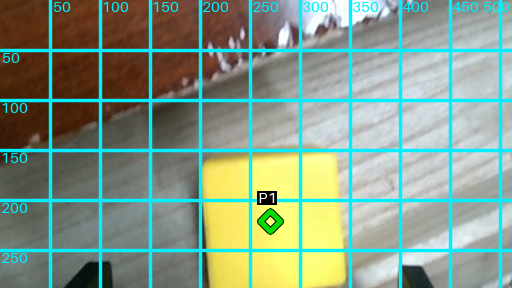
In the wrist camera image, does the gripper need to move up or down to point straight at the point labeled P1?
up

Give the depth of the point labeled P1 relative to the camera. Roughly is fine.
18 centimeters

